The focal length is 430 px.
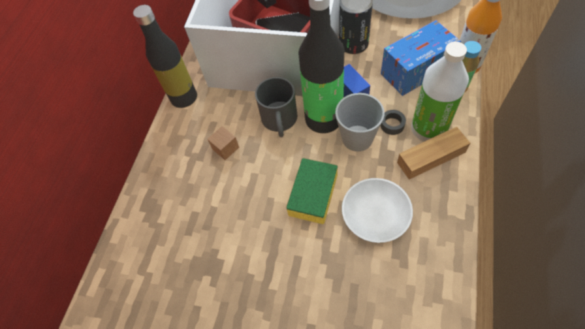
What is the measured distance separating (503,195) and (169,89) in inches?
43.78

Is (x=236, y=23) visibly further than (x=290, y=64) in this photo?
Yes

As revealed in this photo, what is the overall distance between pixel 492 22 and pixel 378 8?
28.1cm

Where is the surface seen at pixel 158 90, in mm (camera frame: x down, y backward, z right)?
(-198, -1151, -359)

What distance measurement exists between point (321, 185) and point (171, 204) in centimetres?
28.3

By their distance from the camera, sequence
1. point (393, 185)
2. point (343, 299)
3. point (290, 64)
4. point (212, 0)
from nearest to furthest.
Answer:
1. point (343, 299)
2. point (393, 185)
3. point (290, 64)
4. point (212, 0)

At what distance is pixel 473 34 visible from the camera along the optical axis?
80.5cm

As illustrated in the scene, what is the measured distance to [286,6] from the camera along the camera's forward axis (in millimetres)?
1008

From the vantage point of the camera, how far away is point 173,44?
797mm

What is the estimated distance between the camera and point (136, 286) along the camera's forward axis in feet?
2.40

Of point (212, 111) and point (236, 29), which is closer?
point (236, 29)

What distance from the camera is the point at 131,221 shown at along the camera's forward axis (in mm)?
791

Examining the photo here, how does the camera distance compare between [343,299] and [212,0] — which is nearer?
[343,299]

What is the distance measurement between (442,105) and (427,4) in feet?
1.28

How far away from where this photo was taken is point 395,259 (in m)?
0.72

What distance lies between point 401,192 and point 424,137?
0.426 ft

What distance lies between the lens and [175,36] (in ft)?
3.94

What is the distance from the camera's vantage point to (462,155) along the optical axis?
80.0cm

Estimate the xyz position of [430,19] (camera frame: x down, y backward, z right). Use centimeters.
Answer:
(-33.0, -97.8, 31.4)

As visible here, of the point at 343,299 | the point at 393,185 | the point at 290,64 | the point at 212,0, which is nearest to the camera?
the point at 343,299

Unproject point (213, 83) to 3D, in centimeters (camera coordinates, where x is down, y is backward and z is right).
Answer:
(-17.4, -91.9, -16.9)

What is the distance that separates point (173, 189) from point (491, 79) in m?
1.47

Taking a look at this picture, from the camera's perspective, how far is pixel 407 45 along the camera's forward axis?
844 mm
